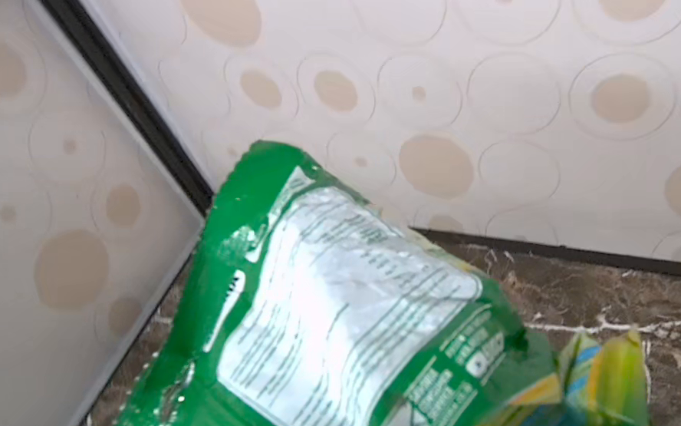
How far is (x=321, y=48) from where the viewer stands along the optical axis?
0.622 m

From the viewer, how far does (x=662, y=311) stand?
0.548 meters

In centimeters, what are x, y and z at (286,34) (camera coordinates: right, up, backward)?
(-5.6, 19.3, -63.0)

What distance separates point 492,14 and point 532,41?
0.047 m

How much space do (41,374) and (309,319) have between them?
76.4cm

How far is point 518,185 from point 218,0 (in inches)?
16.29

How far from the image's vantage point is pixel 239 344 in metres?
0.131

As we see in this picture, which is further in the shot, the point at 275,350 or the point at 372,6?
the point at 372,6

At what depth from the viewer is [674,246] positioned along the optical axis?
0.594 meters

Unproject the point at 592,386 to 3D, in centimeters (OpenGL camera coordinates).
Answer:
(4.9, -3.2, -9.3)

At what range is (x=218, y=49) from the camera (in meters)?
0.698

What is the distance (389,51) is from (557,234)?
0.322 metres

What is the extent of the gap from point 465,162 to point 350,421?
583mm

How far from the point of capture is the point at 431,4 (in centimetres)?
52.0

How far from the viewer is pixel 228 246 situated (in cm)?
14.4

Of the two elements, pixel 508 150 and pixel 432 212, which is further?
pixel 432 212

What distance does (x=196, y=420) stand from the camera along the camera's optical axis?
131 mm

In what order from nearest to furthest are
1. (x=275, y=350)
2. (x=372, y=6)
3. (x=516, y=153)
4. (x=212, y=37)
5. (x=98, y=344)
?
(x=275, y=350) < (x=372, y=6) < (x=516, y=153) < (x=212, y=37) < (x=98, y=344)

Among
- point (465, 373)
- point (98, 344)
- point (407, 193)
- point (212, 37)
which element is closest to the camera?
point (465, 373)

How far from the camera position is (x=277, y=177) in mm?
151

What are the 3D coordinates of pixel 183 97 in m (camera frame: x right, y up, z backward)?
(-0.215, 0.153, -0.799)

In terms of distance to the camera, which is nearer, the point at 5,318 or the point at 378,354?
the point at 378,354

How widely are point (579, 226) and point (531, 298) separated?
117 mm
